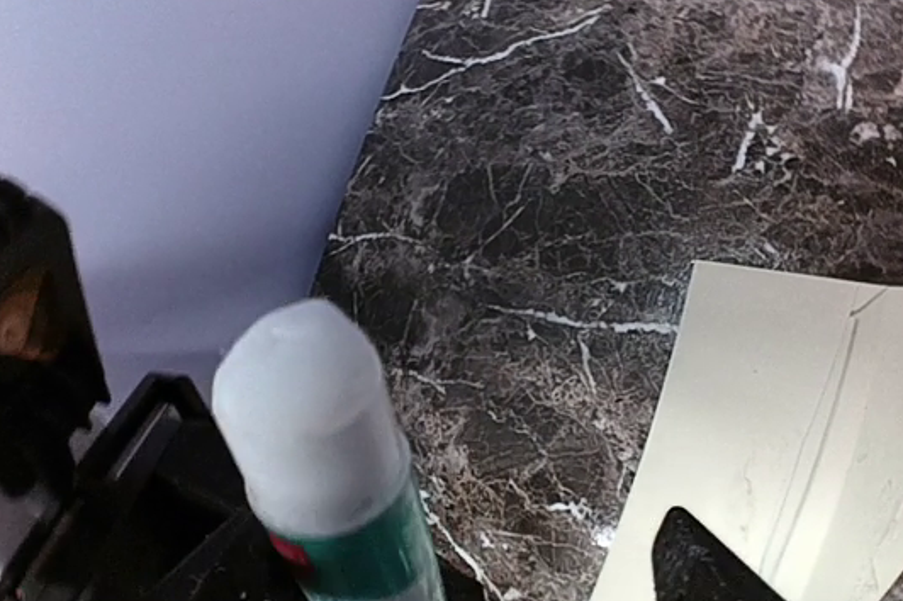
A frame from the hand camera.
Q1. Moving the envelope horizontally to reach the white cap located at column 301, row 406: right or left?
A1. Left.

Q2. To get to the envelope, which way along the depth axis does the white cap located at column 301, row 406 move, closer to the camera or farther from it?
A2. Farther.

